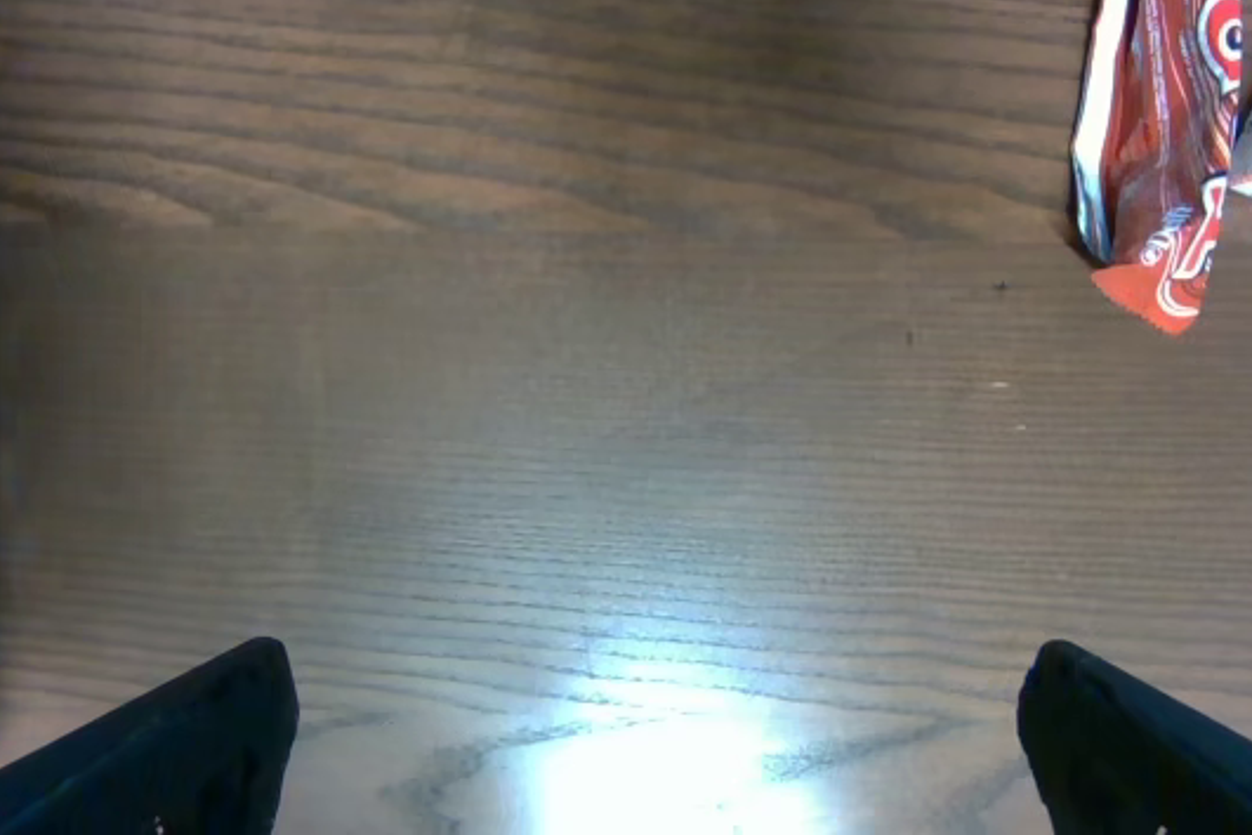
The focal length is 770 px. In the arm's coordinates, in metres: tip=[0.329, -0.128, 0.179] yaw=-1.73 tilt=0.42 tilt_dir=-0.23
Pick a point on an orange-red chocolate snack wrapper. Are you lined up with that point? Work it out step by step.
Orange-red chocolate snack wrapper: pixel (1154, 130)
Where the gripper would land: (635, 486)
Error right in the image ~ 0.183 m
Error up in the image ~ 0.130 m
Image right, in the arm's axes = (cos(yaw), sin(yaw)) = (cos(-1.73), sin(-1.73)) = (-0.159, -0.987)
Image up, in the arm's axes = (-sin(yaw), cos(yaw)) = (0.987, -0.159)
Move = error right * image right + error up * image up = 0.183 * (-0.159, -0.987) + 0.130 * (0.987, -0.159) = (0.099, -0.201) m
Target = tip + move = (0.329, -0.128) + (0.099, -0.201) = (0.428, -0.329) m
Distance to move = sqrt(0.099**2 + (-0.201)**2) = 0.224 m
Lined up (within 0.02 m)? 0.224 >= 0.02, so no
